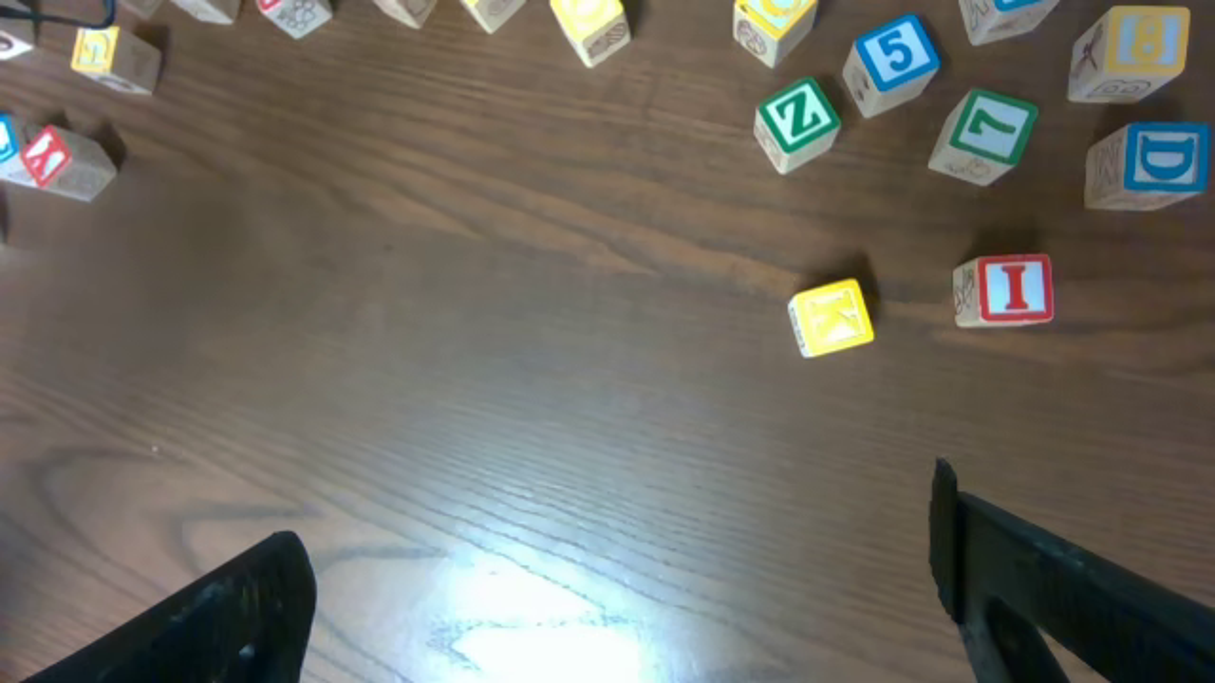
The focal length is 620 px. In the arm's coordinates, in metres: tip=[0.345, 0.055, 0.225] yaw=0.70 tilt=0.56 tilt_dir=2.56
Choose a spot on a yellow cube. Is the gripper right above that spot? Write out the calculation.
Yellow cube: at (832, 329)
Going straight down, the gripper lands at: (682, 451)
Offset right in the image ≈ 0.072 m
Offset up in the image ≈ 0.060 m
Image right, in the arm's axes = (cos(yaw), sin(yaw)) = (cos(0.70), sin(0.70)) = (0.765, 0.644)
Image up, in the arm's axes = (-sin(yaw), cos(yaw)) = (-0.644, 0.765)
Move = offset right × image right + offset up × image up = 0.072 × (0.765, 0.644) + 0.060 × (-0.644, 0.765) = (0.016, 0.092) m
Goal = tip + move = (0.345, 0.055) + (0.016, 0.092) = (0.361, 0.147) m
Distance to move = √(0.016² + 0.092²) = 0.093 m
Lined up (within 0.02 m)? 0.093 ≥ 0.02, so no
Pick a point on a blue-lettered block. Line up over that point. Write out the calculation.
Blue-lettered block: at (1149, 162)
Going straight down, the gripper lands at: (682, 451)
Offset right in the image ≈ 0.205 m
Offset up in the image ≈ 0.130 m
Image right, in the arm's axes = (cos(yaw), sin(yaw)) = (cos(0.70), sin(0.70)) = (0.765, 0.644)
Image up, in the arm's axes = (-sin(yaw), cos(yaw)) = (-0.644, 0.765)
Move = offset right × image right + offset up × image up = 0.205 × (0.765, 0.644) + 0.130 × (-0.644, 0.765) = (0.073, 0.231) m
Goal = tip + move = (0.345, 0.055) + (0.073, 0.231) = (0.418, 0.286) m
Distance to move = √(0.073² + 0.231²) = 0.242 m
Already lined up (within 0.02 m)? 0.242 ≥ 0.02, so no
